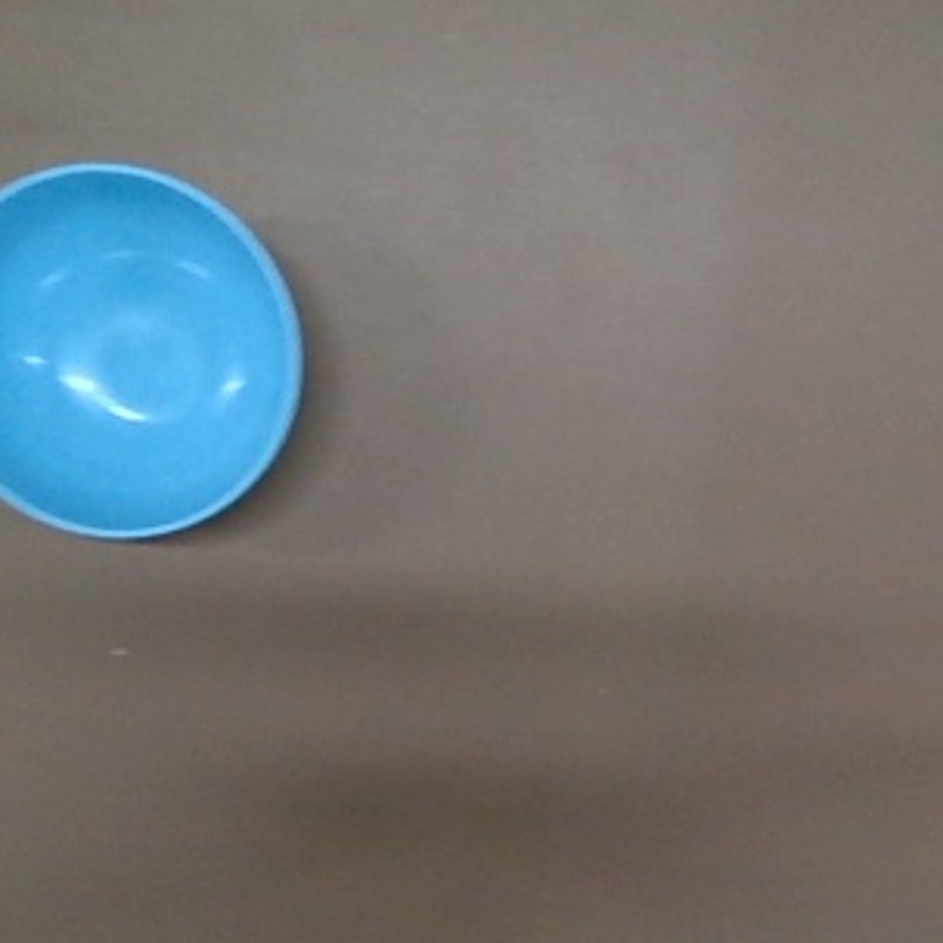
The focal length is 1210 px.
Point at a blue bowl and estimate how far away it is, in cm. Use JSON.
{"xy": [110, 324], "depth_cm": 47.2}
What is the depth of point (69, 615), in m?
0.50
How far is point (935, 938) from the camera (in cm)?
56.2
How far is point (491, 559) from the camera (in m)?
0.51
